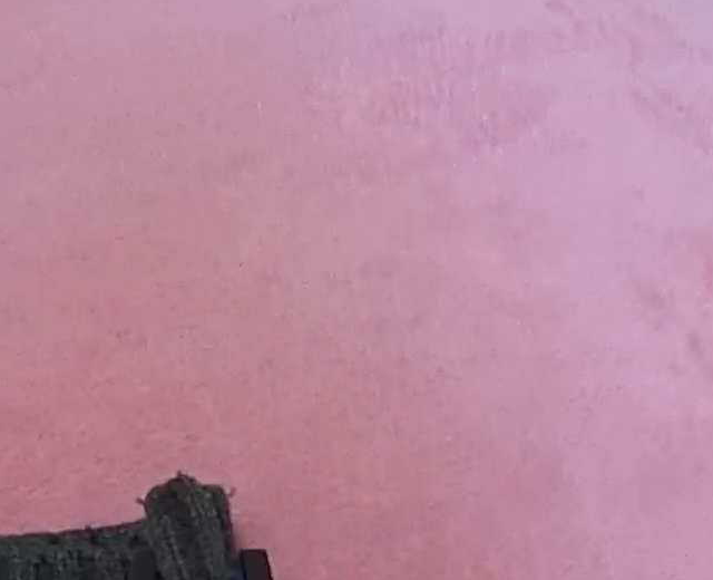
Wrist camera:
Input: Say the depth of the pink bed cover at pixel <308, 176>.
Output: About 191 mm.
Input: Say the depth of point <115, 461>.
Output: About 129 mm.
Input: Say the depth of point <481, 579>.
Output: About 120 mm.
